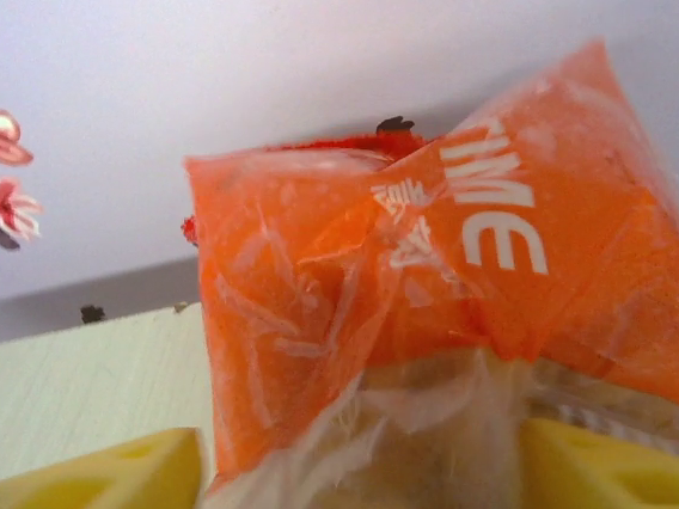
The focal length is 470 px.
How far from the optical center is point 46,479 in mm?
71

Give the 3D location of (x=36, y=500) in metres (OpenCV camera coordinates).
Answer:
(-0.045, 0.036, 0.068)

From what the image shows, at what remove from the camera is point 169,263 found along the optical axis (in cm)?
39.2

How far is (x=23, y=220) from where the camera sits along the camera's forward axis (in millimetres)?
367

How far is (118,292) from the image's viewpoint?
42.1cm

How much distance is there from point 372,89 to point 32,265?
32.7 centimetres

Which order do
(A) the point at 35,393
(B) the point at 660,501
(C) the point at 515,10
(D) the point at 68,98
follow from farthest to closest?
(D) the point at 68,98 → (C) the point at 515,10 → (A) the point at 35,393 → (B) the point at 660,501

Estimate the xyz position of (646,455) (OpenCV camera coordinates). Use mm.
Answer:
(48, 32, 71)

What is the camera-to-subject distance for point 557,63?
0.257 metres

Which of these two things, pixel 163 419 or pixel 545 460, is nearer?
pixel 545 460

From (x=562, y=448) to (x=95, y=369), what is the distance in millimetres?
202

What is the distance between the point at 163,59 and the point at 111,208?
0.436ft

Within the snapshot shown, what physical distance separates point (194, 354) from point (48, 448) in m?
0.067

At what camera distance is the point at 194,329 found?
0.687 ft

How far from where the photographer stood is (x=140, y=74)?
281 mm

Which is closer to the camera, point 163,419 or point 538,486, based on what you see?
point 538,486

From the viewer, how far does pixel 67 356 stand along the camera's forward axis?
22.3 centimetres

